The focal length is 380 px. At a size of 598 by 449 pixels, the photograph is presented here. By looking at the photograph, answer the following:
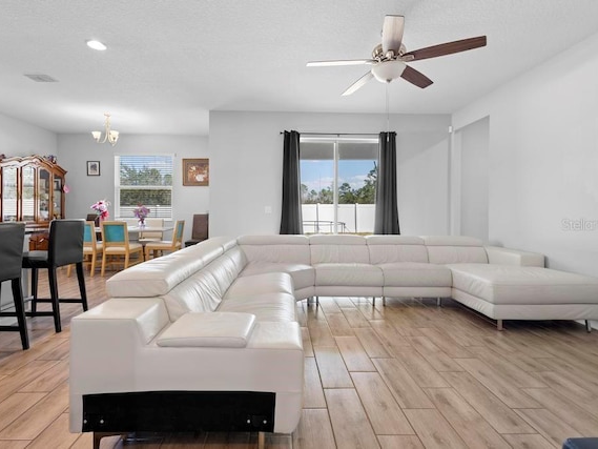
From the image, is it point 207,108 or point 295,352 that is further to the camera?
point 207,108

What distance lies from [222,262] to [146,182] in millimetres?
5802

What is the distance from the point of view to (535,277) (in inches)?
136

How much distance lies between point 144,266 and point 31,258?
1.82 metres

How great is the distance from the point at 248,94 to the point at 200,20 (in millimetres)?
1976

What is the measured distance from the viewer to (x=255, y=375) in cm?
151

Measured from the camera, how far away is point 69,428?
1487mm

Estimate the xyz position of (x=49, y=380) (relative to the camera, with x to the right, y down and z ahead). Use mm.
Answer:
(-1527, 953, 2268)

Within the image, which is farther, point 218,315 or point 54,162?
point 54,162

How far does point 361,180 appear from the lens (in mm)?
6448

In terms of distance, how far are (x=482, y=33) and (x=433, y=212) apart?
3.35 m

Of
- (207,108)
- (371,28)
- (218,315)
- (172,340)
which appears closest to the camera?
(172,340)

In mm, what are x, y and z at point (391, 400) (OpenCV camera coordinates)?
(501, 954, 2067)

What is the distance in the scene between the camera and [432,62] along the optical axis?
407cm

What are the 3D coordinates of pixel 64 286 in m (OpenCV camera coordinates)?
(-3.19, 0.84, 5.04)

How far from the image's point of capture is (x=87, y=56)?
12.5ft

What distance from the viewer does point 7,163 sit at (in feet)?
19.2

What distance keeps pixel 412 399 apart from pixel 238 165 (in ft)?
15.2

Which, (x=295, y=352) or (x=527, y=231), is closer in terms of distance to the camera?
(x=295, y=352)

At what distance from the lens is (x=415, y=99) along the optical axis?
17.8 ft

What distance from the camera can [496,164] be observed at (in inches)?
198

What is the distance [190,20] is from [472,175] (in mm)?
5039

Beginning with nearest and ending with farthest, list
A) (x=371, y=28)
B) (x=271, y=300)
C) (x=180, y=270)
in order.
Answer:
(x=180, y=270) < (x=271, y=300) < (x=371, y=28)
